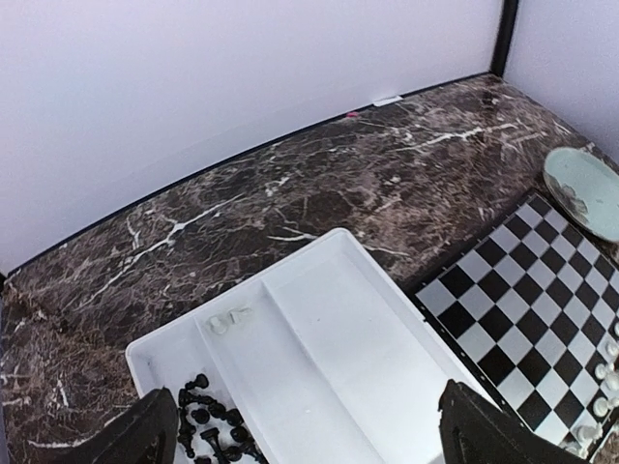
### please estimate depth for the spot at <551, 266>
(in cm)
The spot at <551, 266> sits 31.8cm from the camera.

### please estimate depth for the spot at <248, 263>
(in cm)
The spot at <248, 263> sits 39.2cm from the camera.

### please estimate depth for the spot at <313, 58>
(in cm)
The spot at <313, 58> sits 48.5cm from the camera.

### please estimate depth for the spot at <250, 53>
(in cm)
The spot at <250, 53> sits 43.4cm from the camera.

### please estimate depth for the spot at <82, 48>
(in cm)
The spot at <82, 48> sits 31.3cm from the camera.

